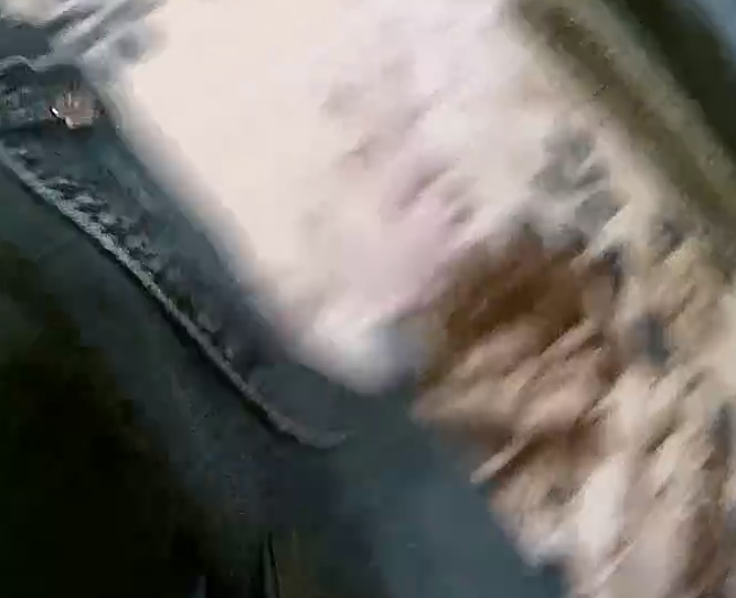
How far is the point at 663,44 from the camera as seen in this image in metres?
0.37

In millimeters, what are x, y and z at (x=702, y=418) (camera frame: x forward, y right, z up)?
(421, 237, -75)

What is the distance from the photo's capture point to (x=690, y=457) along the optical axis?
40.7cm

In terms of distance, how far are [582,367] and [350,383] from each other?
15.1cm

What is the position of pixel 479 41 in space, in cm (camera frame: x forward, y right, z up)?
(39.9, 7.5, 16.2)

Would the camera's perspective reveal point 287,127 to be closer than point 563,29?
Yes

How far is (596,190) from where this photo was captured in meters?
0.42

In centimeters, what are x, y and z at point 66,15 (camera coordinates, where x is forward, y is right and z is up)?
(28.1, -13.8, 14.2)

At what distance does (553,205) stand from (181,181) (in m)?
0.22

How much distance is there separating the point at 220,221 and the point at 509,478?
190 mm

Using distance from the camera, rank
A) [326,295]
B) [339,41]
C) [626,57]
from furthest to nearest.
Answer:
[626,57] → [339,41] → [326,295]

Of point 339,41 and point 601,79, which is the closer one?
point 339,41

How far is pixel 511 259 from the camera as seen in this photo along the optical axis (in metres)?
0.36

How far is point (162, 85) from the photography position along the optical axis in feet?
0.97

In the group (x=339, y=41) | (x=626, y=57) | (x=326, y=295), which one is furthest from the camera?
(x=626, y=57)

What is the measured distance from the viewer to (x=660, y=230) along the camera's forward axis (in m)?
0.44

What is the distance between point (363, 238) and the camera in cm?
32.2

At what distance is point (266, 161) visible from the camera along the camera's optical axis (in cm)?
30.8

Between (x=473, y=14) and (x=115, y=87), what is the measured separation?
0.778ft

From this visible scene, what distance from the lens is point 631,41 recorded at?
38.8 centimetres

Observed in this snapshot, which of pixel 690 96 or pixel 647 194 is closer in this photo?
pixel 690 96

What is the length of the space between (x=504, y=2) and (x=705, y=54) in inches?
5.50

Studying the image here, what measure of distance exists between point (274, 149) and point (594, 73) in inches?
9.90
